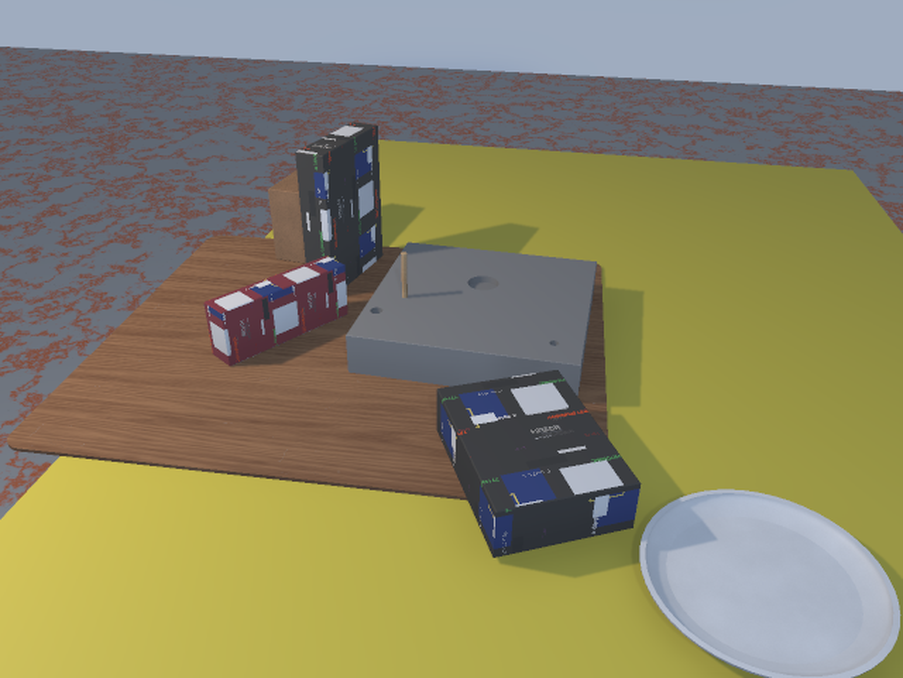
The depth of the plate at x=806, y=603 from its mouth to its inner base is 8 mm.
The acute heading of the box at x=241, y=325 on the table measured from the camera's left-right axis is 46°.
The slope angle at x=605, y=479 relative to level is 0°.
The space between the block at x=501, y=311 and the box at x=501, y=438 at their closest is 14 mm.
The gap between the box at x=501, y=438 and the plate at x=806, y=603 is 8 mm.
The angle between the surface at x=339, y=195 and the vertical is 0°.
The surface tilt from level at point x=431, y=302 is 0°.
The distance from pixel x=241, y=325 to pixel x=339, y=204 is 159 mm.
